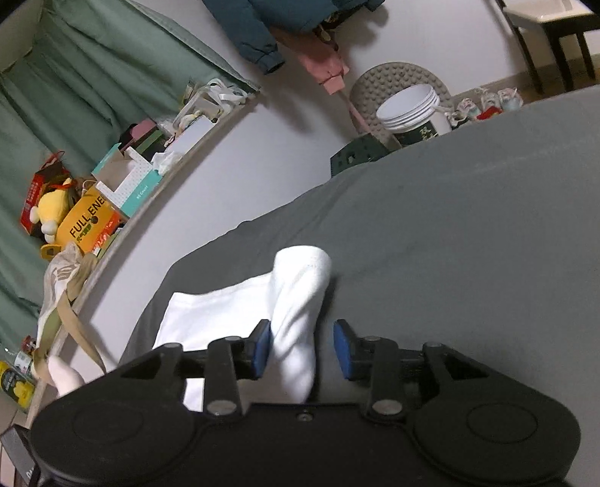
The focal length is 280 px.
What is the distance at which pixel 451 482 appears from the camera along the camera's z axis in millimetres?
30

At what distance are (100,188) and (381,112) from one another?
972 millimetres

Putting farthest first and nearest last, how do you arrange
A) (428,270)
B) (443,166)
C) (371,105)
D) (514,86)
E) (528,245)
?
(371,105), (514,86), (443,166), (428,270), (528,245)

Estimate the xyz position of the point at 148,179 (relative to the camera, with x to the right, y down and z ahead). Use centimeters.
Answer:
(-42.6, -18.4, 70.0)

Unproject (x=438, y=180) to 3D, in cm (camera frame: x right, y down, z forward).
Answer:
(10.0, -4.7, 18.5)

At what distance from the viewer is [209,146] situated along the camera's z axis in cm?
79.9

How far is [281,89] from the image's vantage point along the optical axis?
111.7cm

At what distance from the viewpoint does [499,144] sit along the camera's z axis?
0.523 ft

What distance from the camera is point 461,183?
0.17 metres

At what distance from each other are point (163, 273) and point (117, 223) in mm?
325

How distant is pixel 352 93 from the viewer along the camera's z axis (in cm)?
121.4

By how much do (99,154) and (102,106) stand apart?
0.25m

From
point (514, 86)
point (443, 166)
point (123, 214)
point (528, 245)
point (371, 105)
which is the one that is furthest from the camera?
point (371, 105)

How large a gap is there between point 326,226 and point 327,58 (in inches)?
35.57

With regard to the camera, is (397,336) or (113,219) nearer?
(397,336)

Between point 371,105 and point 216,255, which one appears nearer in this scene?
point 216,255

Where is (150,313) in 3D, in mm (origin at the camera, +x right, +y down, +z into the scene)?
(-305, 139, 504)

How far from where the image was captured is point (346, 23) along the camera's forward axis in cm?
95.0

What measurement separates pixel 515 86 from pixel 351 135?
2.923 feet

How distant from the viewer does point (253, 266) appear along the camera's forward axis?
0.977 feet

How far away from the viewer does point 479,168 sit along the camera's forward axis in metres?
0.16

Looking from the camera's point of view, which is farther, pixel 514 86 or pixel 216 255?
pixel 514 86

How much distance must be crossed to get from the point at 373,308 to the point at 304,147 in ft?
3.50
